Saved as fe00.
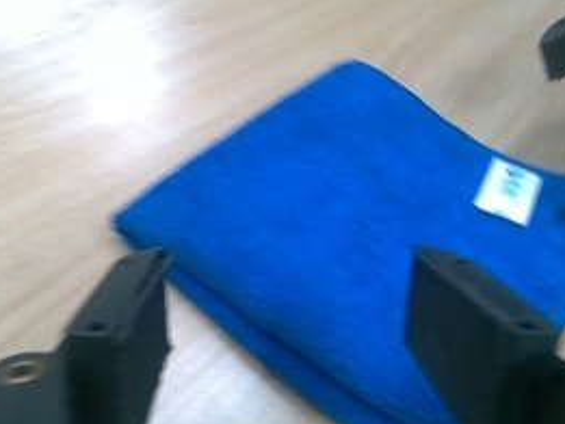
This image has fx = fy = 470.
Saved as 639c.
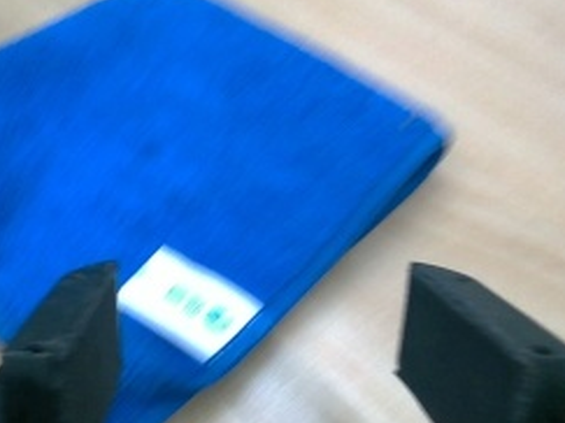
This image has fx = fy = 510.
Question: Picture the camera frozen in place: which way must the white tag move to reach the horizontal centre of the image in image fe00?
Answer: left

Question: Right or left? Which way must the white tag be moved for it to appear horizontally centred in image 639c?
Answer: right

